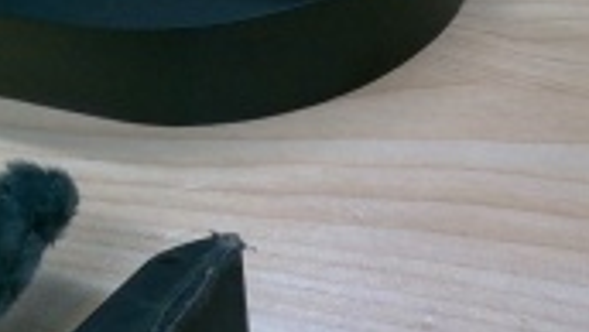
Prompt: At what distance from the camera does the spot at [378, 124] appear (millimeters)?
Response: About 195 mm from the camera.

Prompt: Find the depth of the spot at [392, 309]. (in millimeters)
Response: The spot at [392, 309] sits about 153 mm away.

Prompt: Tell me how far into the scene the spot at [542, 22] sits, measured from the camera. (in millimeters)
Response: 214 mm.

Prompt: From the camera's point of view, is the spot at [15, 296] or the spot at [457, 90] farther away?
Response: I'd go with the spot at [457, 90].

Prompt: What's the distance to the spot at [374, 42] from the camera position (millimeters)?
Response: That's 201 mm.

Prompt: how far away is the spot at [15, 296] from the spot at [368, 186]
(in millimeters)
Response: Estimated: 78 mm.

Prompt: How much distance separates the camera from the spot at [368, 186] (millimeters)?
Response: It's about 179 mm away.

